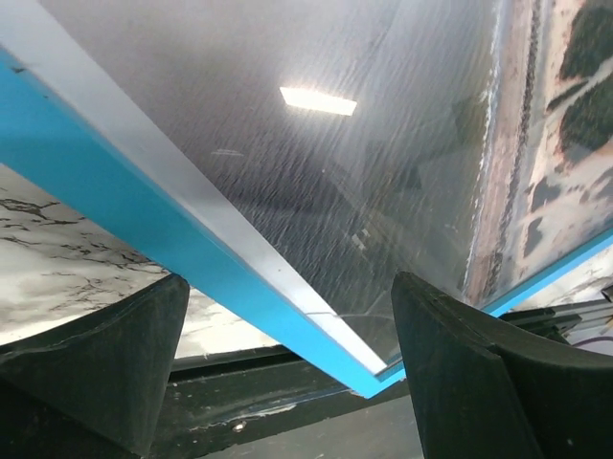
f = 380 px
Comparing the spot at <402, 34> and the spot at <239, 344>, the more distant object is the spot at <239, 344>.
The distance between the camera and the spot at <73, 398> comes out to 7 cm.
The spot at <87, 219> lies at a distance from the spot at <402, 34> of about 13 cm.
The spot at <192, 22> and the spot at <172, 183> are 5 cm apart.
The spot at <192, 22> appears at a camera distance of 10 cm.
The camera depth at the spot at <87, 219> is 13 cm.
